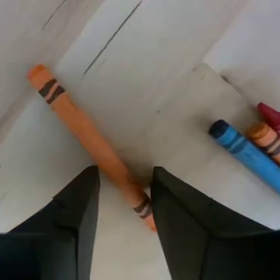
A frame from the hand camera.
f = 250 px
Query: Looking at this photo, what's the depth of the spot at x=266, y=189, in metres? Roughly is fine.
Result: 0.12 m
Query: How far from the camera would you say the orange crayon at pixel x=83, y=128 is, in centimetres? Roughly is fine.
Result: 9 cm
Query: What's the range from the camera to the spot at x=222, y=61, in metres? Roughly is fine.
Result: 0.11 m
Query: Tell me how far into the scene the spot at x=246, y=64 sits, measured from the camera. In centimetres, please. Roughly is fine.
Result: 11 cm
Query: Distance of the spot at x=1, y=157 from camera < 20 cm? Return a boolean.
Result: true
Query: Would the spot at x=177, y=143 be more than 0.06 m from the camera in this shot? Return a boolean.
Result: true
